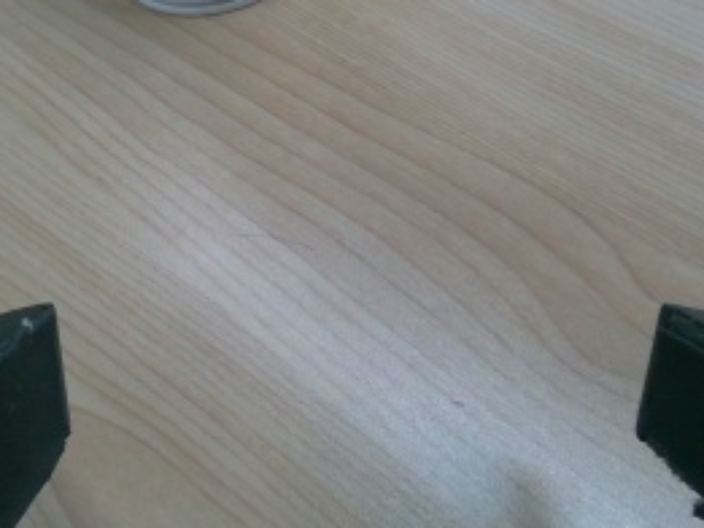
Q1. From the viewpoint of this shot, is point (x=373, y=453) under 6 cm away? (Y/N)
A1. N.

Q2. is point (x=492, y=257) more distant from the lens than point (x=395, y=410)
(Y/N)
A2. Y.

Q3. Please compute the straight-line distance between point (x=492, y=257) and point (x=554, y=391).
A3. 3.9 cm.

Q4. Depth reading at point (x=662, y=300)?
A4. 15.2 cm.

